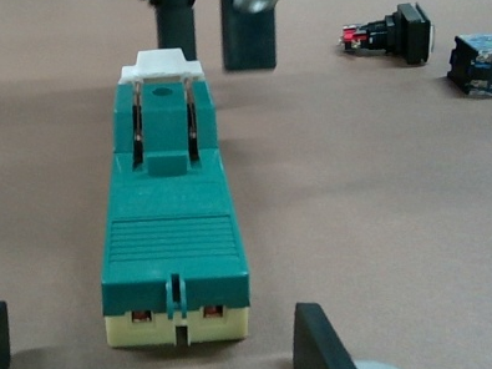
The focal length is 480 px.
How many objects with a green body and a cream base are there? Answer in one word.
One

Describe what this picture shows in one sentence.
A green electrical device with a cream base and a white top end lies on a plain brownish surface, with small black electrical parts at the upper right and dark gripper parts at the edges.

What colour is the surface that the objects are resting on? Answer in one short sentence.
The surface is a greyish brown.

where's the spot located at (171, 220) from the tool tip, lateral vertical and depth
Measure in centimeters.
right 0.7 cm; up 3.9 cm; back 0.2 cm

